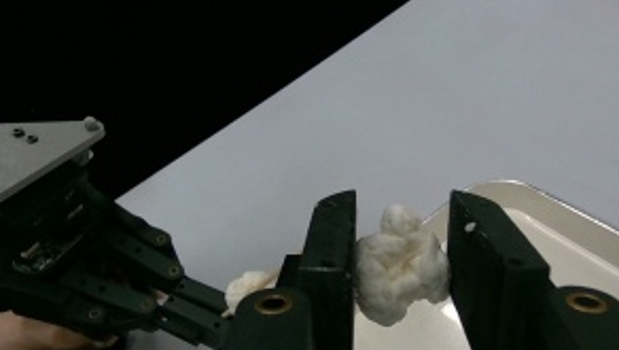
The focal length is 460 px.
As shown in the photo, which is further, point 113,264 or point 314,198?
point 314,198

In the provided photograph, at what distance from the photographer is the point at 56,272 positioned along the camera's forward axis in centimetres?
22.8

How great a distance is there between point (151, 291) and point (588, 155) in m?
0.265

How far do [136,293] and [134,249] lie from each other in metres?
0.023

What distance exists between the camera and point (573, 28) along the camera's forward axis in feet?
1.246

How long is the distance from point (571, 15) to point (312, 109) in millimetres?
261

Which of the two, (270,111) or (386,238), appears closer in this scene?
(386,238)

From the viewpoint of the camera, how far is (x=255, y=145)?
1.605ft

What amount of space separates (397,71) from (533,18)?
0.455 ft

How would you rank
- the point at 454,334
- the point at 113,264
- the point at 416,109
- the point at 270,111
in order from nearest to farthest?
1. the point at 454,334
2. the point at 113,264
3. the point at 416,109
4. the point at 270,111

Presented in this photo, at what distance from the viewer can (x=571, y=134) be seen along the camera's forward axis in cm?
28.7

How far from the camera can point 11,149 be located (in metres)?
0.206

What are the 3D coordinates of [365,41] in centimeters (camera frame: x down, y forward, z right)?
(-16.3, 56.9, 7.0)

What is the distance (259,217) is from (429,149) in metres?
0.148

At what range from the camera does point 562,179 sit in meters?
0.264

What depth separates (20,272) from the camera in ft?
0.723

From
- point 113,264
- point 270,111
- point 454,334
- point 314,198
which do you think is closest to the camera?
point 454,334

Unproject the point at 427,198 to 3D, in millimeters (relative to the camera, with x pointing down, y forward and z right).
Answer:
(16, 308, 81)

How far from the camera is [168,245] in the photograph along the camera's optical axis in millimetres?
254

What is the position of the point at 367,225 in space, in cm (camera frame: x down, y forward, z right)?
(3.5, 31.5, 4.1)

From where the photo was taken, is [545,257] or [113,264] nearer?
[545,257]

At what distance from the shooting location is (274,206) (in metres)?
0.386
